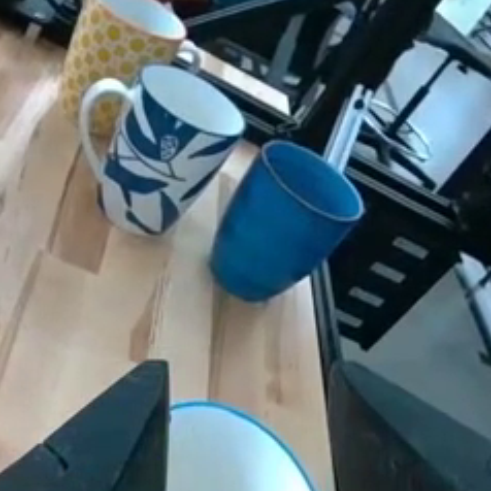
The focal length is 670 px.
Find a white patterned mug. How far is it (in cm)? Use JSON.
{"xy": [182, 122], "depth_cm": 44.5}
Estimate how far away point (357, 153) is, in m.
0.79
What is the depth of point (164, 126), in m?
0.45
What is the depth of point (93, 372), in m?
0.40
